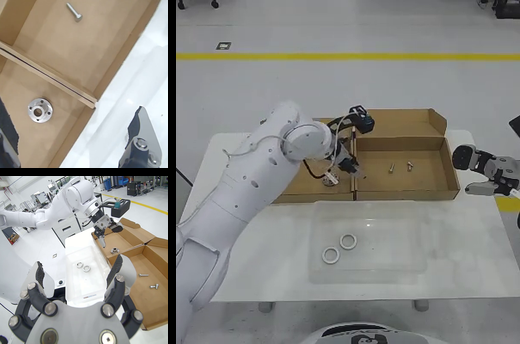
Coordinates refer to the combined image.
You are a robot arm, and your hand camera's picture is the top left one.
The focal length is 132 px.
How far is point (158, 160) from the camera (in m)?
0.076
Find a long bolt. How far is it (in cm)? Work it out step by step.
Position in the image: (73, 12)
Edges: (66, 5), (80, 20)
Apparent size = √((80 − 66)² + (20 − 5)²) = 21 px
Real size ≈ 4.3 cm
Distance from the camera = focal length × real size ÷ apparent size = 132 × 4.3 ÷ 21 = 27.0 cm
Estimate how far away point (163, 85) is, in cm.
27.9
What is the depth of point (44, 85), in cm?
28.8
